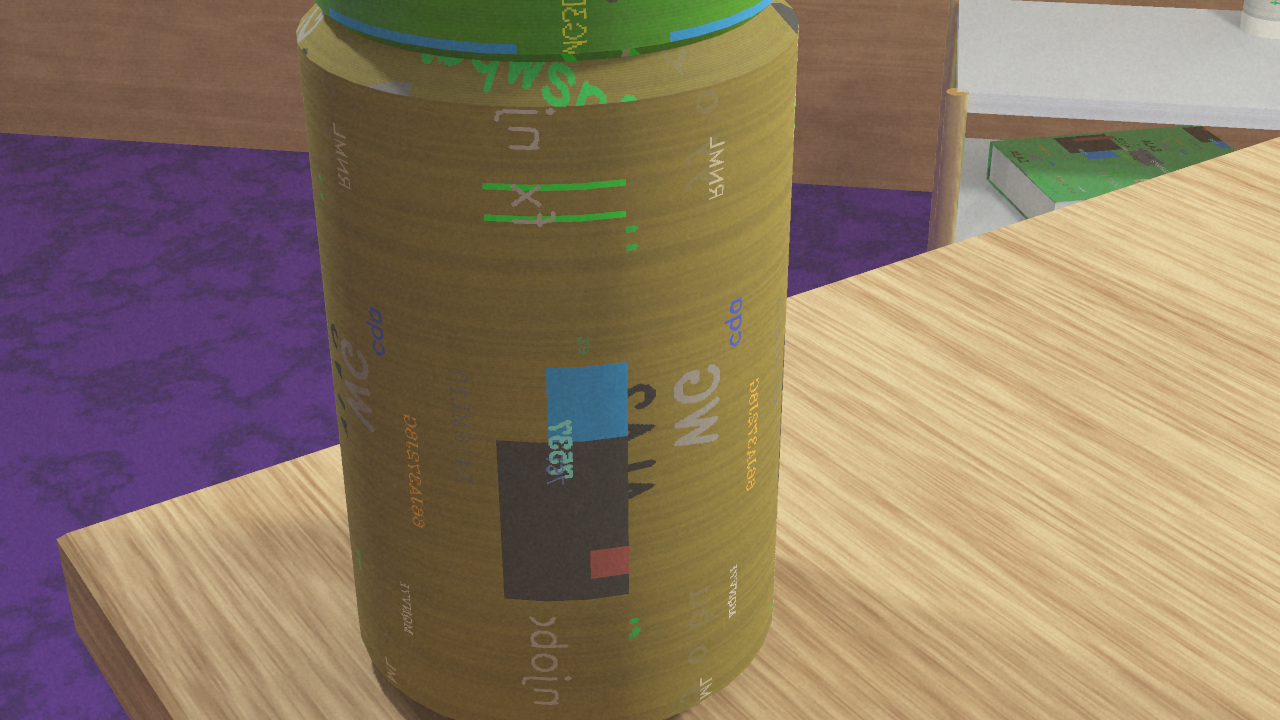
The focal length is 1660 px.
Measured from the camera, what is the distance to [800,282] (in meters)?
2.519

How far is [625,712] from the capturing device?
30.7 cm

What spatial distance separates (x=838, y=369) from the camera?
44.2 cm

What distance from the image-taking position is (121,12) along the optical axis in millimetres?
2924

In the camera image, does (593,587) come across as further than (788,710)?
No

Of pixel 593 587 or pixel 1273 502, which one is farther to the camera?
pixel 1273 502

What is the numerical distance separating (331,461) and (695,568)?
0.134 m

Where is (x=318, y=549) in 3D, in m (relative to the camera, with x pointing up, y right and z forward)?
(-0.042, -0.072, 0.370)

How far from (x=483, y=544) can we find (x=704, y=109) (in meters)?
0.086

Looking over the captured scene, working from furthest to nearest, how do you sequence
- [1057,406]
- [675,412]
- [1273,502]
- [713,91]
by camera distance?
[1057,406] > [1273,502] > [675,412] > [713,91]

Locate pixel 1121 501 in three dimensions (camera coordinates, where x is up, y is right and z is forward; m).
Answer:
(-0.033, 0.112, 0.386)

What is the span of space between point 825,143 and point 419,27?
260.8 centimetres

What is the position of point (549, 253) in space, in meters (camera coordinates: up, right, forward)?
(0.017, -0.014, 0.260)

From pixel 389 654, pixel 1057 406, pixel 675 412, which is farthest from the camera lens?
pixel 1057 406

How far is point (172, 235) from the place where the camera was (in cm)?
267.8

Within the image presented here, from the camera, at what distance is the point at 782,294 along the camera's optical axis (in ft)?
0.976

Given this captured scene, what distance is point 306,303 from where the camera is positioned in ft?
8.080

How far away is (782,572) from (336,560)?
98 millimetres

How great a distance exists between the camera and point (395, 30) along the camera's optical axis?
25.2 cm

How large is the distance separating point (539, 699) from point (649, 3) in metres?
0.130

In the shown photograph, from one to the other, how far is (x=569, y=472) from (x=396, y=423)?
0.032 metres

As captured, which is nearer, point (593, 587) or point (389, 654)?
point (593, 587)

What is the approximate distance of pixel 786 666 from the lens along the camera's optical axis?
334mm
